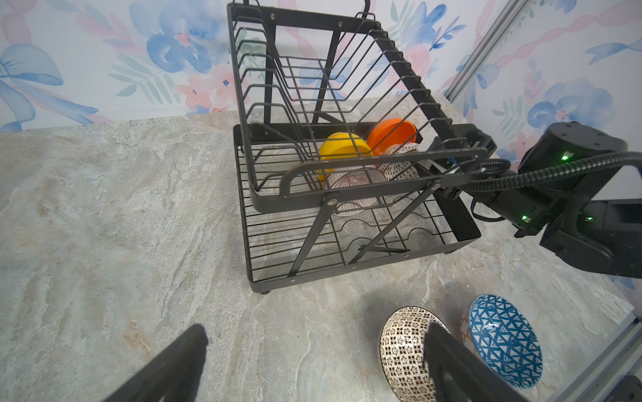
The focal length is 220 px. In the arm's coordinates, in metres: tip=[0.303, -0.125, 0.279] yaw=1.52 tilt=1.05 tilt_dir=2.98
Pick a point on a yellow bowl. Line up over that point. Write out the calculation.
Yellow bowl: pixel (339, 148)
Spot straight below the gripper: (278, 355)
Gap right in the image ≈ 0.077 m
Gap up in the image ≈ 0.280 m
Image right, in the arm's axes = (cos(yaw), sin(yaw)) = (cos(1.52), sin(1.52)) = (0.051, 0.999)
Image up, in the arm's axes = (-sin(yaw), cos(yaw)) = (-0.999, 0.051)
Move = gap right · image right + gap up · image up = 0.077 · (0.051, 0.999) + 0.280 · (-0.999, 0.051) = (-0.276, 0.091) m
Target = tip + move = (0.303, -0.125) + (-0.276, 0.091) = (0.027, -0.034) m
Length of the move = √((-0.276)² + 0.091²) = 0.291 m
Already lined up (within 0.02 m)? 0.291 ≥ 0.02, so no
